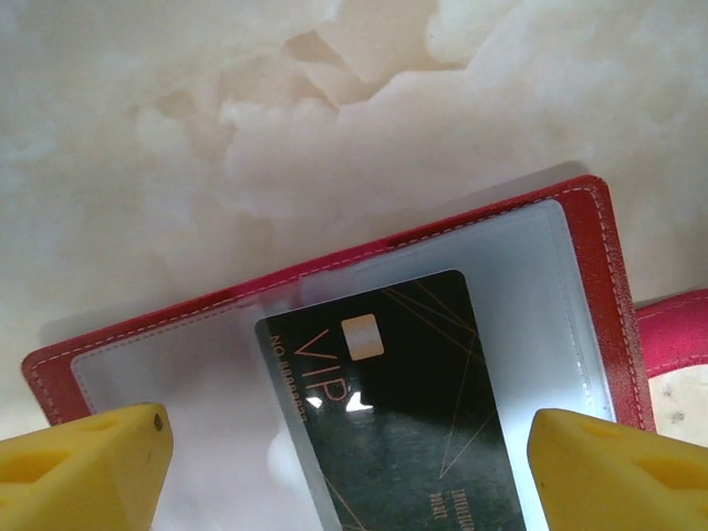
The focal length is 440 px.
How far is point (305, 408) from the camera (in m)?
0.12
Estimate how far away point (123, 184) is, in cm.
11.4
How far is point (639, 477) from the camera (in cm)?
6.3
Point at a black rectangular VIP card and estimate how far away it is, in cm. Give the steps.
Location: (379, 370)
Opposite edges: (311, 443), (492, 398)
Span in the image = sqrt((492 - 311)^2 + (443 - 398)^2) = 187 px
Physical span ≈ 5.0 cm
Distance from the camera = focal length * physical span / span in the image = 440 * 5.0 / 187 = 11.8 cm
